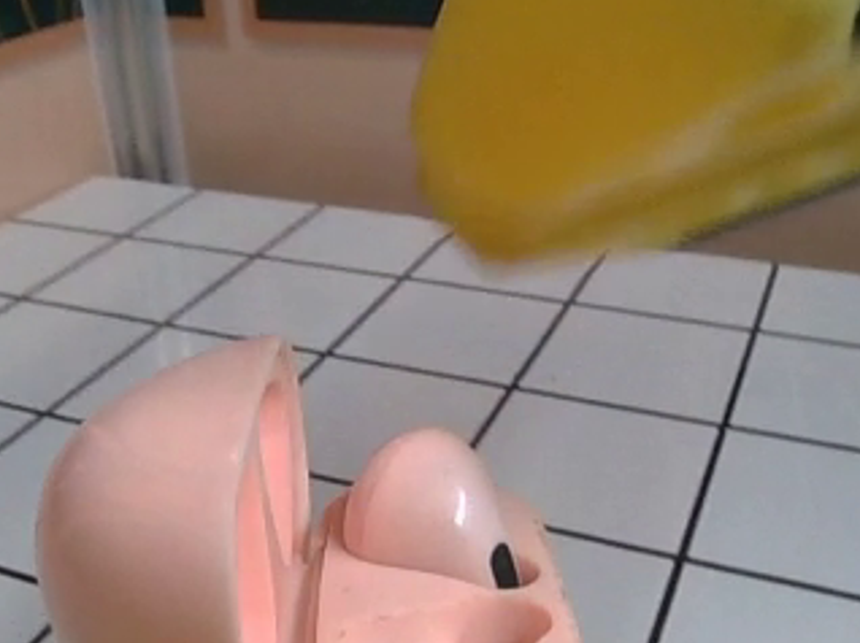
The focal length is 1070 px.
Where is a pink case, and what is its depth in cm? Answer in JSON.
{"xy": [209, 614], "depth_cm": 6.2}
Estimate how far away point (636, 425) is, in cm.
48.3
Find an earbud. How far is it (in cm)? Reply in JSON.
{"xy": [420, 514], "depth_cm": 8.3}
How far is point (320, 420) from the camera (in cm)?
49.6
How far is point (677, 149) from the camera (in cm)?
8.9
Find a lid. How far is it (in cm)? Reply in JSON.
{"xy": [174, 514], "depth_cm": 6.4}
